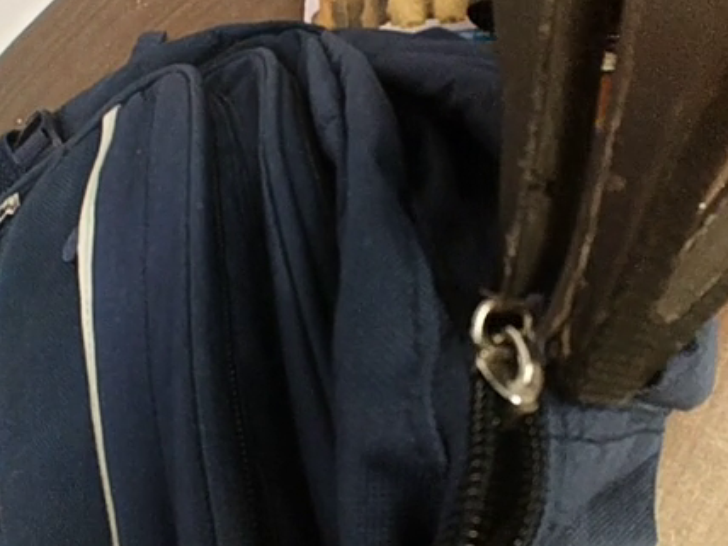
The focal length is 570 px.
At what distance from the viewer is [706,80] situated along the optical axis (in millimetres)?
48

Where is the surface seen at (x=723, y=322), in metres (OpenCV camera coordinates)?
(0.170, 0.020, 0.233)

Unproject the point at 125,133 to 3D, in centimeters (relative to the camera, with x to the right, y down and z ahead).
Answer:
(-8.5, -5.1, 18.9)

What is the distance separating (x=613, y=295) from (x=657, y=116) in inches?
0.88

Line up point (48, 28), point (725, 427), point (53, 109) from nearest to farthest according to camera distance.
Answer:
point (725, 427) < point (53, 109) < point (48, 28)

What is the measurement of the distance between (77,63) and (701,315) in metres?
0.496

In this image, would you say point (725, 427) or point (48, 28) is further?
point (48, 28)

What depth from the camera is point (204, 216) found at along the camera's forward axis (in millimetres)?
151

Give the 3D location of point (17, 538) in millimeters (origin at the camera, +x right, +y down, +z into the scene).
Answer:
(-126, 91, 164)

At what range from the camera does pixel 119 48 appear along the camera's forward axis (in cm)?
41.8

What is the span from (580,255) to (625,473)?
5.9 cm

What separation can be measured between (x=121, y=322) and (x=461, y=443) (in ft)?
0.391

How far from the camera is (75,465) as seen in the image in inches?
6.61

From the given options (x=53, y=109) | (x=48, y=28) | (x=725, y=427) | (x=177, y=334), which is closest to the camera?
(x=177, y=334)

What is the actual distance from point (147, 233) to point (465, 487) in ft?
0.418

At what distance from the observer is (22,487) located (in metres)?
0.171

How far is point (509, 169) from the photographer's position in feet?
0.238

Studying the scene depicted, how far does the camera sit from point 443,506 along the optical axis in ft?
0.231

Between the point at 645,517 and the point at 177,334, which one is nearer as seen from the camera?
the point at 645,517

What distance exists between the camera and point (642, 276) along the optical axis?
63 millimetres

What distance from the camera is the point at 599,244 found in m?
0.063

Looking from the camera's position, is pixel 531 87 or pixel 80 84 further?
pixel 80 84

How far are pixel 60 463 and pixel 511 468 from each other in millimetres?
163
